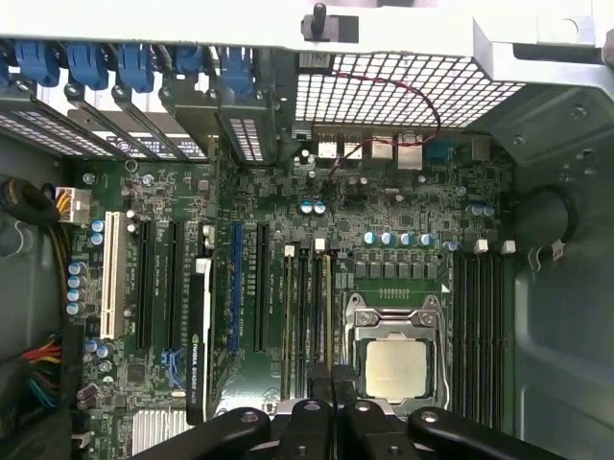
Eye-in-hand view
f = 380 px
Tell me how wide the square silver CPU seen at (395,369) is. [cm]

My estimate is 4.4 centimeters.

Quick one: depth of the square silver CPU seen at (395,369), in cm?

26.6 centimeters or so.

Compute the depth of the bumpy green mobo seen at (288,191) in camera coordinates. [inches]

It's about 10.9 inches away.

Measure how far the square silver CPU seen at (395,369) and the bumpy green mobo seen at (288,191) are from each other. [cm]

About 14.8 centimeters.

